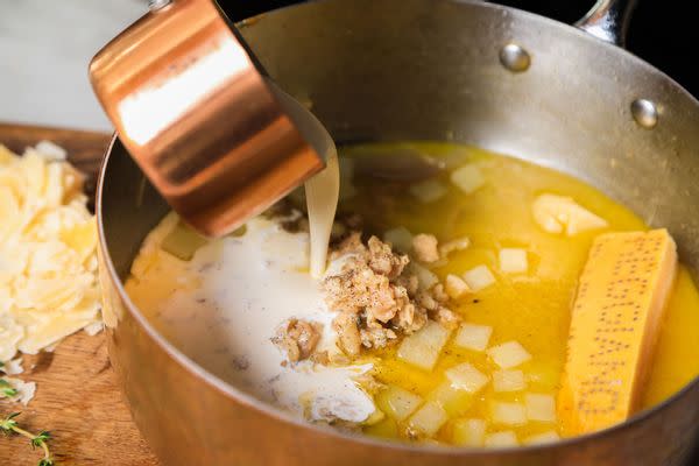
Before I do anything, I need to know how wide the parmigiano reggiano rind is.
Width-wise, the parmigiano reggiano rind comes in at 0.032 meters.
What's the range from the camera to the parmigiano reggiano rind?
In camera coordinates, the parmigiano reggiano rind has a depth of 0.496 meters.
